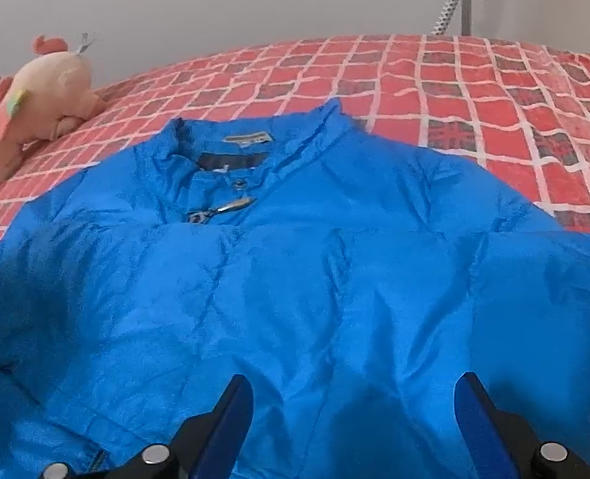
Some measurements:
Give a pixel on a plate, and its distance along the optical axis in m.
not in view

